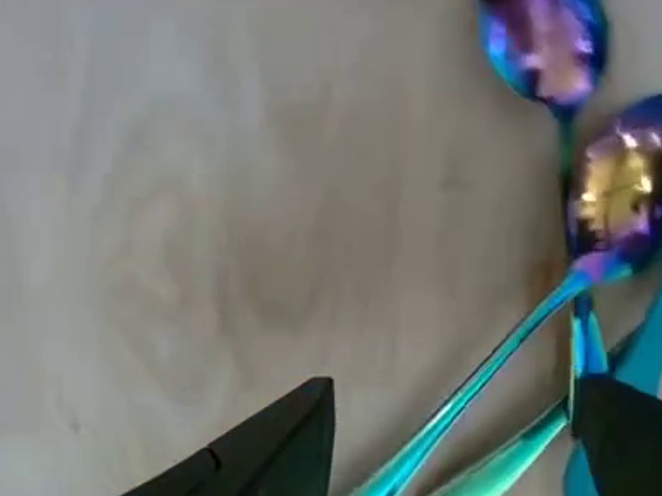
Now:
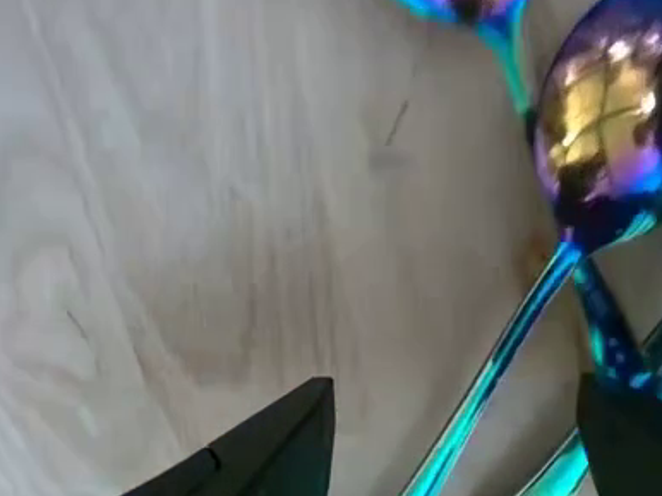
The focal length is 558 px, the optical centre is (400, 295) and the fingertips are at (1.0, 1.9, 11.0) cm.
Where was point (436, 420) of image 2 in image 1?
[434, 398]
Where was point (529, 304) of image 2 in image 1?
[536, 314]
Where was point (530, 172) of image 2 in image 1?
[559, 215]
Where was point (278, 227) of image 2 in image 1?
[355, 213]
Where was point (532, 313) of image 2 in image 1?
[536, 321]
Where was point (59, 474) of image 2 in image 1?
[130, 388]
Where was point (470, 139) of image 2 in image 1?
[515, 180]
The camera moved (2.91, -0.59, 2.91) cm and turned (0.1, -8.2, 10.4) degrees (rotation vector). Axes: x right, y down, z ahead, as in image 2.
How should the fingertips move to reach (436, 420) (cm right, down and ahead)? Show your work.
Same point in image 1: (434, 398)
Lens distortion: small
Without the rotation = (434, 398) rotated by (-0.1, 8.2, -10.4) degrees = (534, 386)
Parallax in x = 534 - 436 = 98 px
Pixels from centre = 534 - 400 = 134 px
Depth = (focal length * move right - pixels from centre * move ahead) / parallax = (558 * 2.91 - 134 * 2.91) / 98 = (1623.78 - 389.94) / 98 = 1233.84 / 98 = 12.6 cm
Right of the camera = (x - centre x) * depth / focal length = (436 - 400) * 12.6 / 558 = 0.8 cm
Down from the camera = (y - centre y) * depth / focal length = (420 - 295) * 12.6 / 558 = 2.8 cm
Offset = (right, down, depth) - fingertips = (0.8, 2.8, 12.6) - (1.0, 1.9, 11.0) = (-0.2, 0.9, 1.6) cm
If I closed now, would that point be between the fingertips? maybe
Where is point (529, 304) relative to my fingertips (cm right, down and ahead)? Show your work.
Same point in image 1: (536, 314)
Lens distortion: small
Without the rotation = (536, 314) rotated by (-0.1, 8.2, -10.4) degrees = (625, 282)
Parallax in x = 625 - 529 = 96 px
Pixels from centre = 625 - 400 = 225 px
Depth = (focal length * move right - pixels from centre * move ahead) / parallax = (558 * 2.91 - 225 * 2.91) / 96 = (1623.78 - 654.75) / 96 = 969.03 / 96 = 10.1 cm
Right of the camera = (x - centre x) * depth / focal length = (529 - 400) * 10.1 / 558 = 2.3 cm
Down from the camera = (y - centre y) * depth / focal length = (304 - 295) * 10.1 / 558 = 0.2 cm
Offset = (right, down, depth) - fingertips = (2.3, 0.2, 10.1) - (1.0, 1.9, 11.0) = (1.3, -1.7, -0.9) cm
If I closed now, would that point be between the fingertips? no
